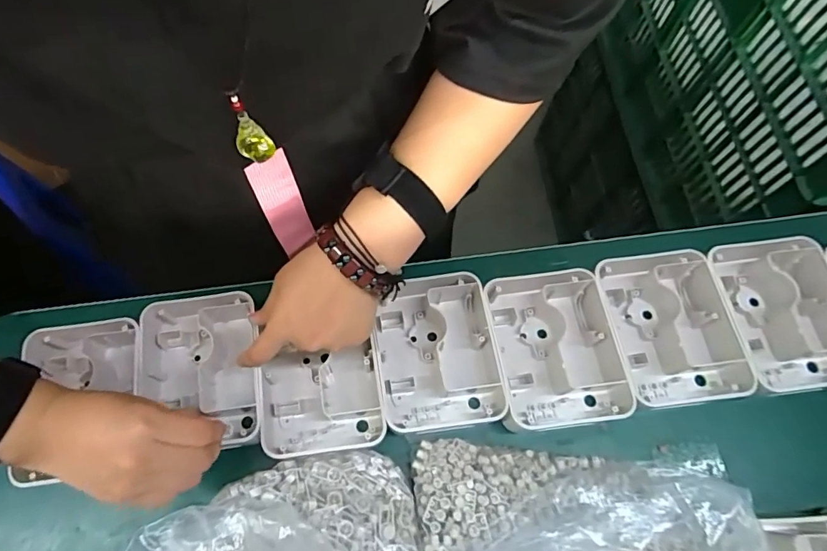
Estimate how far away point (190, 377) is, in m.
0.39
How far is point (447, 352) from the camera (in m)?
0.39
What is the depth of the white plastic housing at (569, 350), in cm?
40.4
